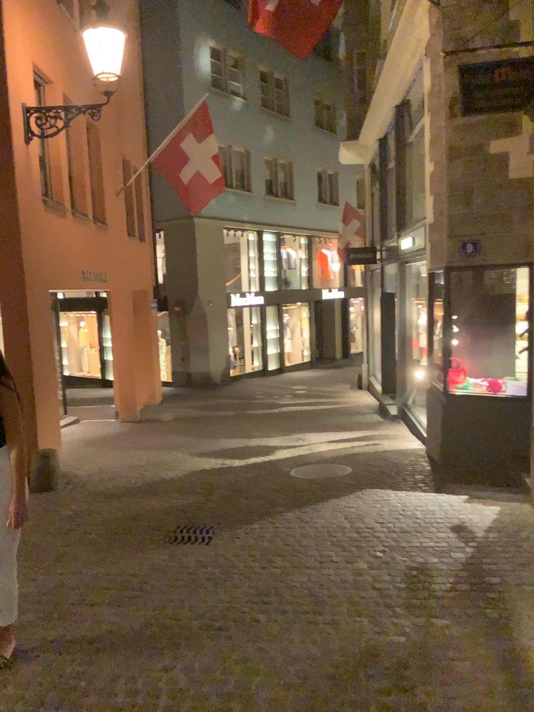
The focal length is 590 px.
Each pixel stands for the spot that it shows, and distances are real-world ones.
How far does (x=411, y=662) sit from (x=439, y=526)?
6.57 ft

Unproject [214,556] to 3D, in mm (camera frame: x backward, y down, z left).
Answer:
(-4215, 1483, 368)

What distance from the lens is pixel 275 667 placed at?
2.79 meters

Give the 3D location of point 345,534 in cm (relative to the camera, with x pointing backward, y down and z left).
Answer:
(-456, 143, -61)

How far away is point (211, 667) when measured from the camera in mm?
2809

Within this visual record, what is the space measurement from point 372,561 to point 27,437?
241 centimetres

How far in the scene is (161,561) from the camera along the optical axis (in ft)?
13.6

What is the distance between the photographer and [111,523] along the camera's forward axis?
4.97m

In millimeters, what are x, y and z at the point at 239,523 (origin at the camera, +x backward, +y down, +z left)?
(-4922, 1454, 222)

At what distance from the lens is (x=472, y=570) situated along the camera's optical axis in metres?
3.81

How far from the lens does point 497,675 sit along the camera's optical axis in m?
2.67

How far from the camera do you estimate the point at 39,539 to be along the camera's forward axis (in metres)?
4.59

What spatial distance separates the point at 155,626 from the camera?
323 cm

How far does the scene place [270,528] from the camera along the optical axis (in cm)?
476
